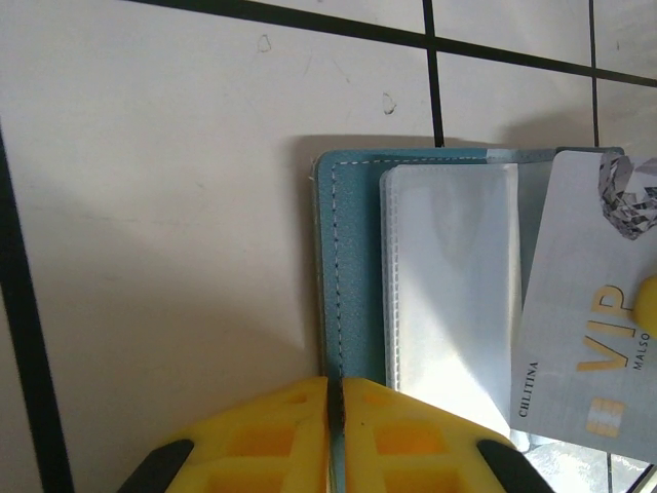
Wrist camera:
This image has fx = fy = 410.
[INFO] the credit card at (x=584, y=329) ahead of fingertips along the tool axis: 2.7 cm
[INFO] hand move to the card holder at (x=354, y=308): right: 0.5 cm; up: 1.9 cm; forward: 0.8 cm
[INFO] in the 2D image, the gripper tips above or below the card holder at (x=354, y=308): below
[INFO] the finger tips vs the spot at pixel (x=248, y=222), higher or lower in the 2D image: lower
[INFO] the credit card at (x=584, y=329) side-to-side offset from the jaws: right: 7.4 cm
